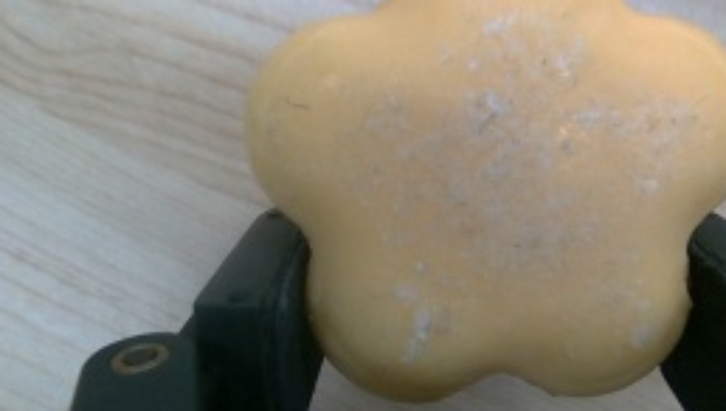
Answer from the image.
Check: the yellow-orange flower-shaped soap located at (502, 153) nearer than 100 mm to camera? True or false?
true

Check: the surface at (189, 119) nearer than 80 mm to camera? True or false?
false

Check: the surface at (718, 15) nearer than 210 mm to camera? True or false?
true

